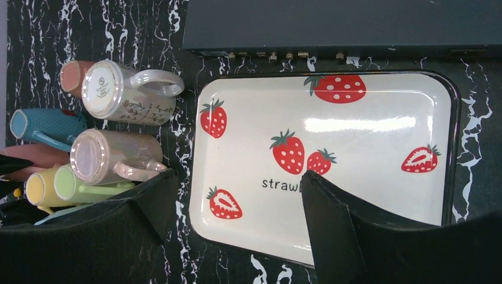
(1) To protect a centred gripper from the brown mug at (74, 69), on which side should a bumper pad go, right or left?
Solution: left
(2) Should someone push the brown mug leftward, as the camera sees it, to bring it within the gripper's reach?
Solution: no
